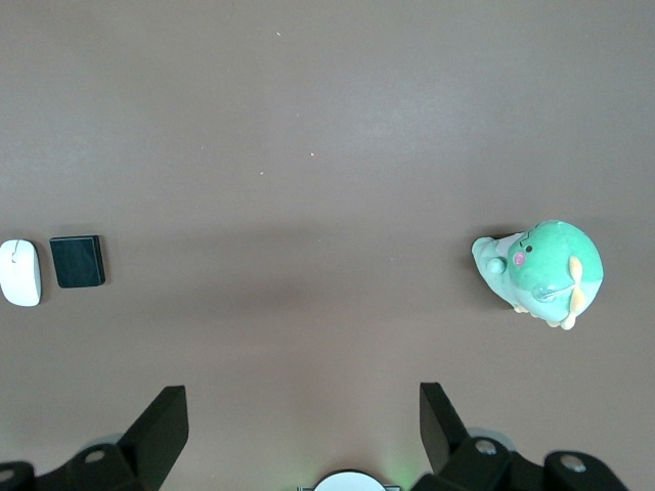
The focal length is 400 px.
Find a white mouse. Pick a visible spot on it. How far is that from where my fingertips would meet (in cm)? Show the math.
Where the fingertips would meet: pixel (303, 391), depth ≈ 16.4 cm
White mouse: pixel (18, 260), depth ≈ 63.0 cm
Forward = object depth − fingertip depth = 63.0 − 16.4 = 46.6 cm
Right of the fingertips ≈ -48.9 cm
Down from the fingertips ≈ -3.9 cm
Total distance = √(forward² + right² + down²) = √(46.6² + (-48.9)² + (-3.9)²) = 67.7 cm
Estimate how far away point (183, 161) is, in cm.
61.0
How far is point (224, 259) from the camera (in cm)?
64.0
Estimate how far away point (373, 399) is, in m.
0.68
